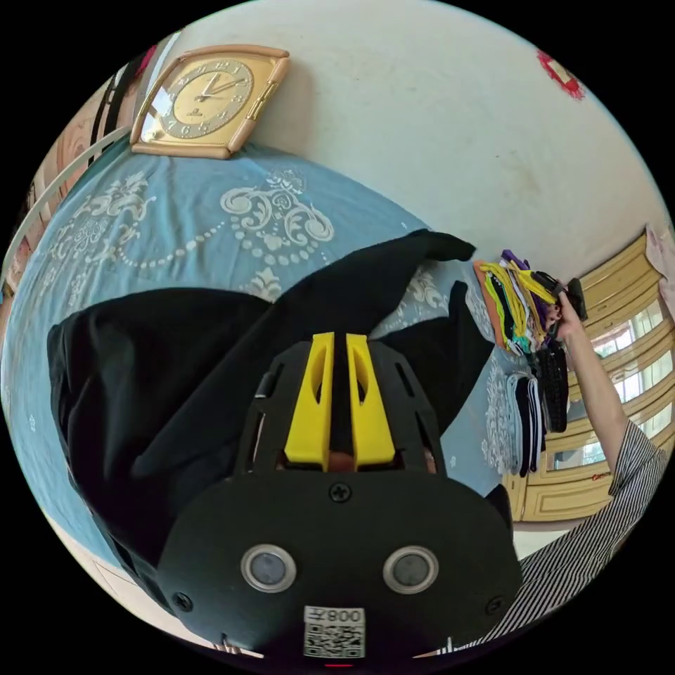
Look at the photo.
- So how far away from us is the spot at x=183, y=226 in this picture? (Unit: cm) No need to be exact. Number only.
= 25
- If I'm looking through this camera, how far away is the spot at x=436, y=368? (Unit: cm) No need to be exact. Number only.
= 43
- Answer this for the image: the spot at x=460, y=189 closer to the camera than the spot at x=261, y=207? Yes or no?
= no
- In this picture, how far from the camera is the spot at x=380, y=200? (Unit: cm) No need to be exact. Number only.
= 59
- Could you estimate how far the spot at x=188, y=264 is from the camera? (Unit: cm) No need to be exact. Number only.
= 24
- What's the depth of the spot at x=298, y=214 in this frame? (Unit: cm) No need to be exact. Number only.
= 39
